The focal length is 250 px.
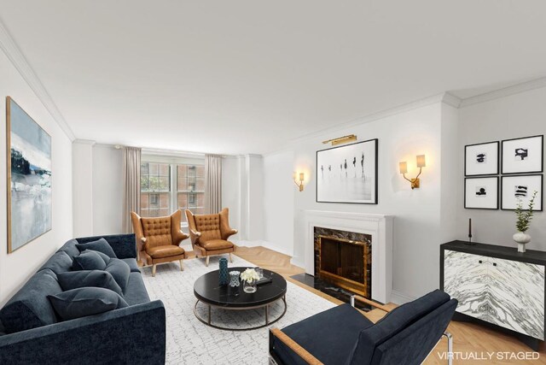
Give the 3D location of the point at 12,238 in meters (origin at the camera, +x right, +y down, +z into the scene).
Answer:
(-1.95, 0.42, 1.90)

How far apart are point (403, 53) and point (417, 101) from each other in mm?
1322

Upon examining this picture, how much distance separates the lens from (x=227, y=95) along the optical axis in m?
2.96

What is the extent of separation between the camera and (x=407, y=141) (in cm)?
340

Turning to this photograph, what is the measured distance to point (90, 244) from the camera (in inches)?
137

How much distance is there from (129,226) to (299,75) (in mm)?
5406

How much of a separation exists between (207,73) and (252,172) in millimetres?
4894

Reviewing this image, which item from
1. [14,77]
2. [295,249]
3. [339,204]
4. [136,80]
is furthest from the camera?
[295,249]

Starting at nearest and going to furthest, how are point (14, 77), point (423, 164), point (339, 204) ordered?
1. point (14, 77)
2. point (423, 164)
3. point (339, 204)

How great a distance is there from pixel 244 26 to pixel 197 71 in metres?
0.82

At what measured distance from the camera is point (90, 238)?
12.9ft

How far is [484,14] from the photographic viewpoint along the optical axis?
5.40 ft

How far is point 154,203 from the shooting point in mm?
6543

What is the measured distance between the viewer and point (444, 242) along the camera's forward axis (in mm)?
3104

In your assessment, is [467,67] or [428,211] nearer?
[467,67]

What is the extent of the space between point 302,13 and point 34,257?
3228mm

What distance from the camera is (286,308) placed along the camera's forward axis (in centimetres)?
327

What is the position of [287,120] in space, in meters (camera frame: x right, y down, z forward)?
(0.24, -0.98, 4.04)

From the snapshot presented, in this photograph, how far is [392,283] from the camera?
354 centimetres

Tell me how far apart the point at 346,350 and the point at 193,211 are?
19.7 feet

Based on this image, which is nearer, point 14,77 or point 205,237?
point 14,77

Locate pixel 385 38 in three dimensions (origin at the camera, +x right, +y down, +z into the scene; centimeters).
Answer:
(83, -107, 188)

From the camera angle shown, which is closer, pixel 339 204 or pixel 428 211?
pixel 428 211
